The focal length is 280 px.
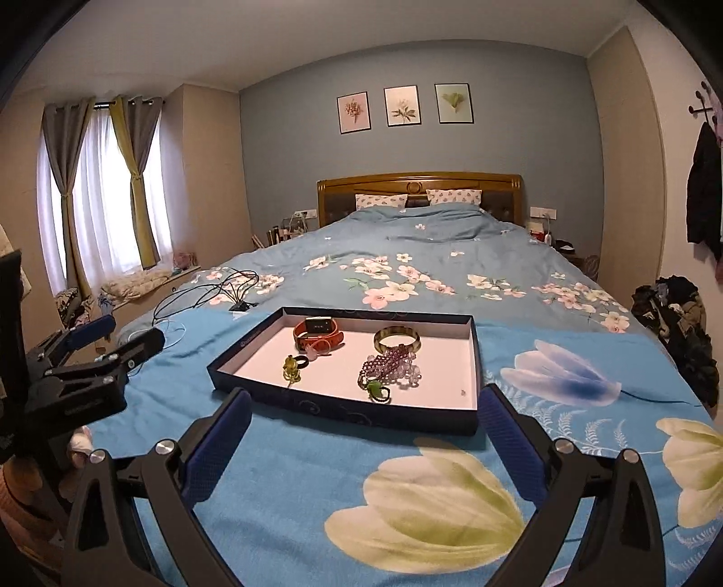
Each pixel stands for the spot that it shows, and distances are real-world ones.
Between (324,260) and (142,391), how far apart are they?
81.9 centimetres

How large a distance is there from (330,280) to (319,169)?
2124mm

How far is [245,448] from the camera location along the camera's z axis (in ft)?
0.715

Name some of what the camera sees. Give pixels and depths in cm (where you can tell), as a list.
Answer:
- purple bead bracelet (391, 367)
- dark blue tray (343, 409): 24.1 cm
- brown bangle (396, 338)
- orange watch (316, 335)
- yellow-green ring charm (291, 366)

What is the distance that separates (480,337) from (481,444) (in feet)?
0.610

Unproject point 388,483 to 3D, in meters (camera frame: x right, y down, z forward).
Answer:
(0.019, 0.130, 0.183)

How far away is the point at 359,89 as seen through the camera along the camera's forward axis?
192.3cm

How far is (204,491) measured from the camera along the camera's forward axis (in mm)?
62

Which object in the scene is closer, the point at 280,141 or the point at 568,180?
the point at 568,180

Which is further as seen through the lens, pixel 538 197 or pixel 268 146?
pixel 268 146

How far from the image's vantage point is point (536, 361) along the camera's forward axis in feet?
0.971

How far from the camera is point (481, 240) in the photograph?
1.411m

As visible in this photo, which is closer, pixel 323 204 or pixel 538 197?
pixel 538 197

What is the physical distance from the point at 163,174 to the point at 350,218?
6.658ft

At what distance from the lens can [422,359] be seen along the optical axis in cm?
33.3

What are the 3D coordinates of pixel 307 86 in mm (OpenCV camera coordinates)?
(-550, -2244, 2019)

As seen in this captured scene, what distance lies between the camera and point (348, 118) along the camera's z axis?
6.847ft

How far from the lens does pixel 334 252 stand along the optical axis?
3.559 ft
